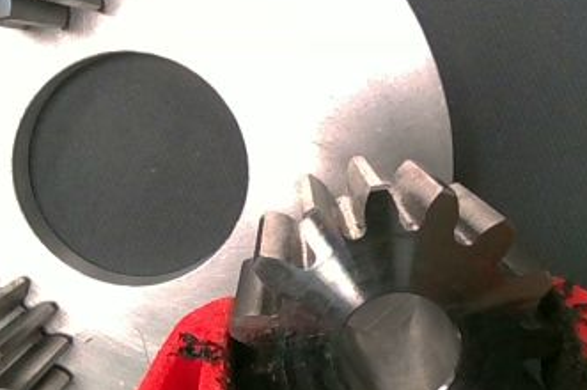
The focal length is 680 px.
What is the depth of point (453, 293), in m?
0.083
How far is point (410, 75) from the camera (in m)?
0.143
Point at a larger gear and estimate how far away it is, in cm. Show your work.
Pixel: (369, 295)
Opposite edges: (239, 295), (514, 361)
Apparent span = √((514 − 239)² + (361 − 295)²) = 283 px
Physical span ≈ 3.5 cm
Distance from the camera = focal length × physical span ÷ apparent span = 680 × 3.5 ÷ 283 = 8.4 cm
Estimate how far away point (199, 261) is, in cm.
15.1
